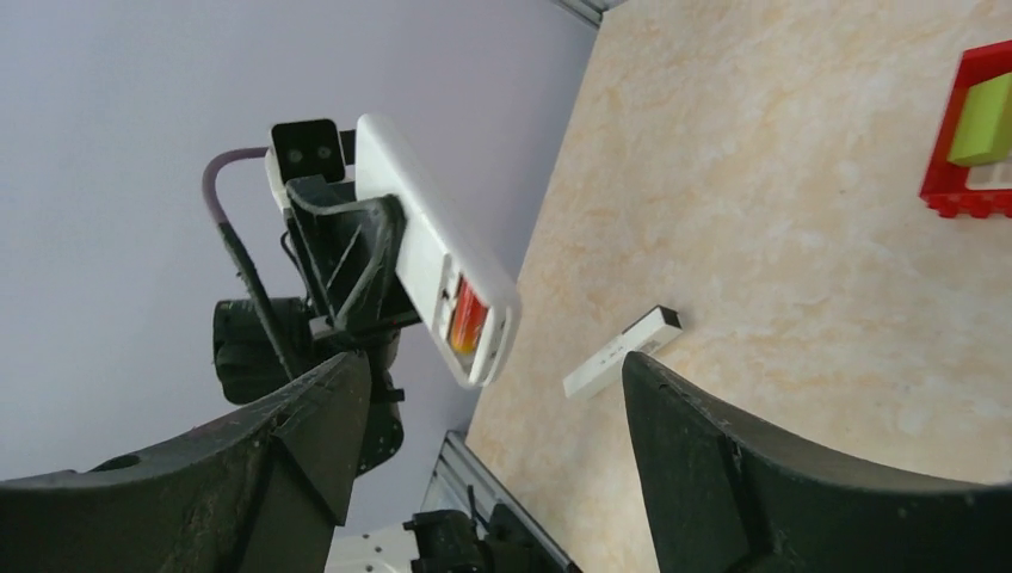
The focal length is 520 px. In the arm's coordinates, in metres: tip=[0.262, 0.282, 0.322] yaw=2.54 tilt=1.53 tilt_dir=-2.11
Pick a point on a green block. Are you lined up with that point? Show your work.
Green block: at (981, 142)
Going straight down, the gripper lands at: (959, 504)
Gap right in the picture ≈ 0.107 m
Gap up in the picture ≈ 0.178 m
Picture right, in the arm's axes = (cos(yaw), sin(yaw)) = (cos(2.54), sin(2.54)) = (-0.824, 0.566)
Picture up, in the arm's axes = (-sin(yaw), cos(yaw)) = (-0.566, -0.824)
Move = gap right · picture right + gap up · picture up = 0.107 · (-0.824, 0.566) + 0.178 · (-0.566, -0.824) = (-0.189, -0.086) m
Goal = tip + move = (0.262, 0.282) + (-0.189, -0.086) = (0.073, 0.196) m
Distance to move = √((-0.189)² + (-0.086)²) = 0.208 m
Lined up (within 0.02 m)? 0.208 ≥ 0.02, so no
